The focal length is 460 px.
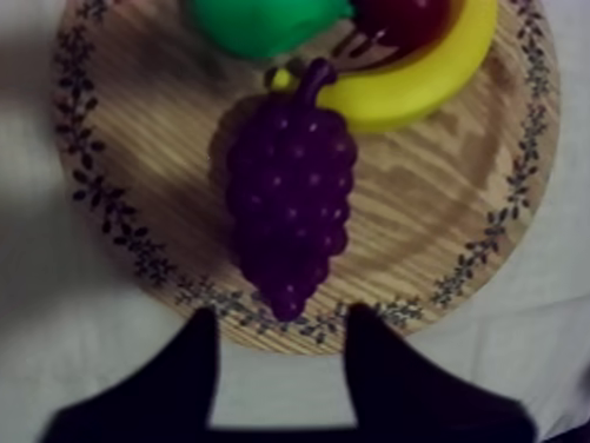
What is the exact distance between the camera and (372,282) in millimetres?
285

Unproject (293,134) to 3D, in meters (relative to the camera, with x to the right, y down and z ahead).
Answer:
(0.000, -0.040, 0.210)

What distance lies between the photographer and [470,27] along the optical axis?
0.745 feet

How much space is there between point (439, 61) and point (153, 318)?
227mm

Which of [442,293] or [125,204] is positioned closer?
[125,204]

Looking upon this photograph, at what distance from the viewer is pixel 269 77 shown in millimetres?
250

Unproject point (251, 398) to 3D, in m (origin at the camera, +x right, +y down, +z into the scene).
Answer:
(-0.029, 0.121, 0.294)

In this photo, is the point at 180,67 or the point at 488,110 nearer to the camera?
the point at 180,67

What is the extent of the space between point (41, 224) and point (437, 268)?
0.252 m

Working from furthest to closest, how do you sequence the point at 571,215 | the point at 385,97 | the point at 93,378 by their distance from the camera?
the point at 571,215
the point at 93,378
the point at 385,97

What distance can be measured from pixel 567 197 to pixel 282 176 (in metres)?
0.245

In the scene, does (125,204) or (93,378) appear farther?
(93,378)

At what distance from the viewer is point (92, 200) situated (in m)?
0.235

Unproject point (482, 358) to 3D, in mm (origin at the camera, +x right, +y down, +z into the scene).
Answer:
(150, 108, 330)

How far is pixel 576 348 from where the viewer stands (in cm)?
35.6

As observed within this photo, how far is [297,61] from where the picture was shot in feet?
0.822

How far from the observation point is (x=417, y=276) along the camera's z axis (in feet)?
0.949

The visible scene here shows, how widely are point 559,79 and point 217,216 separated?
0.256 meters

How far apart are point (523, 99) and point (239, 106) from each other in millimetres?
191

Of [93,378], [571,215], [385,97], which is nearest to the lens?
[385,97]

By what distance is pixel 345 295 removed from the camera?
0.924 ft

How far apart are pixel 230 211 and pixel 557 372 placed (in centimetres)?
33.9

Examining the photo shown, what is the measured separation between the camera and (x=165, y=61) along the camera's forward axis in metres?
0.235
